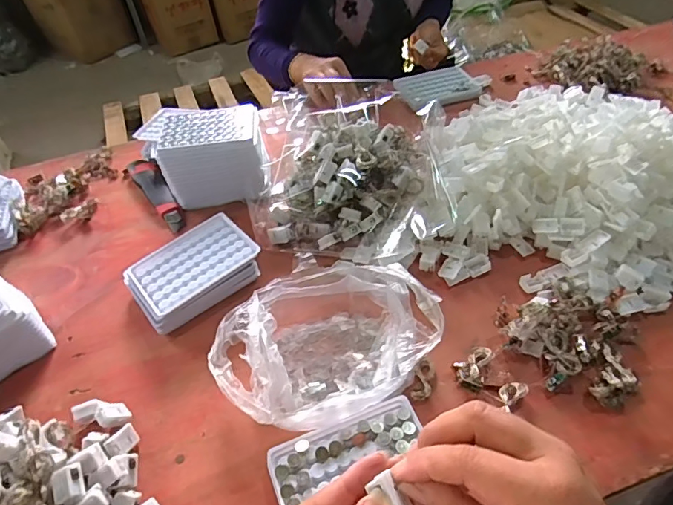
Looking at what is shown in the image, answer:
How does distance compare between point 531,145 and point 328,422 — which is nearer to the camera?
point 328,422

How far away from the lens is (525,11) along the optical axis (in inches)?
81.24

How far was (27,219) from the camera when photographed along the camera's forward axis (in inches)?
25.49

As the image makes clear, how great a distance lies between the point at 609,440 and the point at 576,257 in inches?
7.90

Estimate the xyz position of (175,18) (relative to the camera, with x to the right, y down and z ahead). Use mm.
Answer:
(-756, -1096, 2198)

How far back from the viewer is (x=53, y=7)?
2072 millimetres

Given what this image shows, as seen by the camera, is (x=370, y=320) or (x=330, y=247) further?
(x=330, y=247)

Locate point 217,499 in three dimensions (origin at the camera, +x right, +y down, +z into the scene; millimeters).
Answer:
(-100, 208, 395)

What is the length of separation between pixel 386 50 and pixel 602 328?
0.825 meters

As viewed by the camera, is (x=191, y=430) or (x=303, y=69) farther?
(x=303, y=69)

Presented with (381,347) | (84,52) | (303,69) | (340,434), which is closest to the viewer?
(340,434)

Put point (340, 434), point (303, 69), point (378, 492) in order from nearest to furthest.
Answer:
point (378, 492) < point (340, 434) < point (303, 69)

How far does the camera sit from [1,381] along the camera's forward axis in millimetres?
497

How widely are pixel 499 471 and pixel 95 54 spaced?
8.431 ft

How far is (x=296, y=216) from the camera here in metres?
0.593

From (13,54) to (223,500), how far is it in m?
2.579

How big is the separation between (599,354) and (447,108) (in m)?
0.507

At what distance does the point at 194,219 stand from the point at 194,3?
6.365 feet

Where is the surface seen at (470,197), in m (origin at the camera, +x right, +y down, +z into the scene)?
(0.166, -0.067, 0.577)

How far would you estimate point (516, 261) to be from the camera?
0.551 meters

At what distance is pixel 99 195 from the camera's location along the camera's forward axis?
0.691 meters

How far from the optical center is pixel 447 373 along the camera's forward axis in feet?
1.488

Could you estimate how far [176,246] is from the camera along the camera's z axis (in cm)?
55.5
